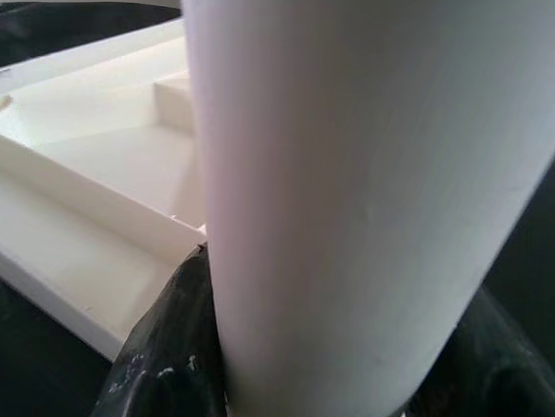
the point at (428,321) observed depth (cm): 5.3
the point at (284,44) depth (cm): 4.4
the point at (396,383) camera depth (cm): 5.7
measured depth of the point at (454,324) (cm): 5.8
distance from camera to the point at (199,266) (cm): 7.1
